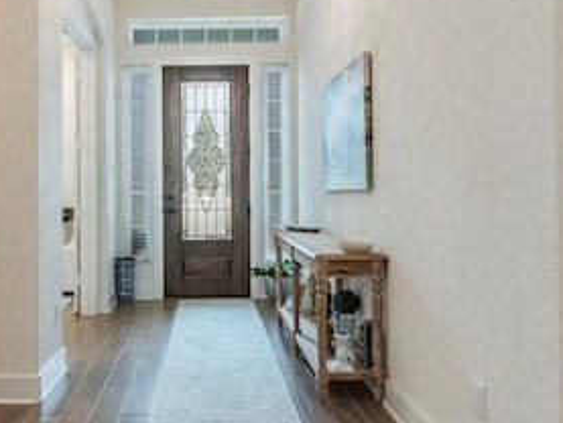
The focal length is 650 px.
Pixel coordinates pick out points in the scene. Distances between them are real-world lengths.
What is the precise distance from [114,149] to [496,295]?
15.4 ft

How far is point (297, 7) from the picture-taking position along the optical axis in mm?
6305

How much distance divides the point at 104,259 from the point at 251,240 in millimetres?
1564

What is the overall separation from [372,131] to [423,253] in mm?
992

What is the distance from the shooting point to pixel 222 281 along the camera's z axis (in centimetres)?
671

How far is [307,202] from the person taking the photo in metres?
6.05

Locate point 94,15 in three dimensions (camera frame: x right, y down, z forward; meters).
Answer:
(-1.52, -1.59, 5.07)

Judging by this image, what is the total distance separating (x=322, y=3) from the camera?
5.07 meters

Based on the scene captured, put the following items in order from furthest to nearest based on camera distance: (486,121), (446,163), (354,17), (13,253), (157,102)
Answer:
(157,102)
(354,17)
(13,253)
(446,163)
(486,121)

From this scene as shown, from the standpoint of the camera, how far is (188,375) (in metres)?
3.90

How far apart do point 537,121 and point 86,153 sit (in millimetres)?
4609

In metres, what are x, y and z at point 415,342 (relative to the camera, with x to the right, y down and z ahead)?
(0.59, 0.59, 3.12)

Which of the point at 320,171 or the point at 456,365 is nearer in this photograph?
the point at 456,365

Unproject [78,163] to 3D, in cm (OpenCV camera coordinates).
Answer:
(-188, -44, 582)

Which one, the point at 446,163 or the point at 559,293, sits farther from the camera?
the point at 446,163

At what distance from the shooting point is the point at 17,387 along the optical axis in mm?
3266

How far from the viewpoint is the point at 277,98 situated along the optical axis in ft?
21.7

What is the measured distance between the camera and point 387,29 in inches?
134

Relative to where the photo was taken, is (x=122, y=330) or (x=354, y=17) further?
(x=122, y=330)

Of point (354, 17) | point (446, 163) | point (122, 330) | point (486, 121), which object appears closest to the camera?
point (486, 121)

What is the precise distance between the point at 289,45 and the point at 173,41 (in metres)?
1.16

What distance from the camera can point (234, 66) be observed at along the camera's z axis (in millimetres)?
6555

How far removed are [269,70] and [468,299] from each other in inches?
178
